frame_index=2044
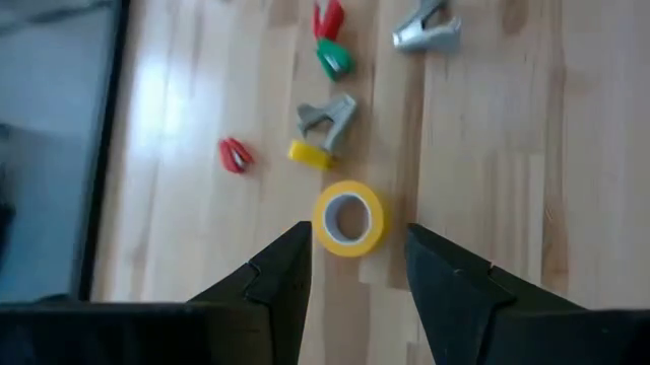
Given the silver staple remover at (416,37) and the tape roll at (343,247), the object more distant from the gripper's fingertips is the silver staple remover.
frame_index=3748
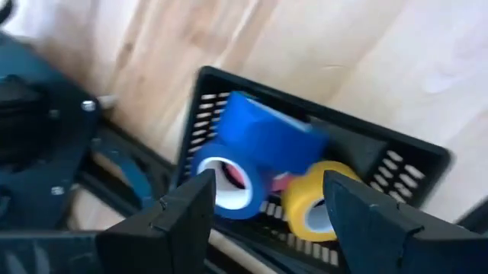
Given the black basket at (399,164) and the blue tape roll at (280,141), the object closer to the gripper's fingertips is the blue tape roll.
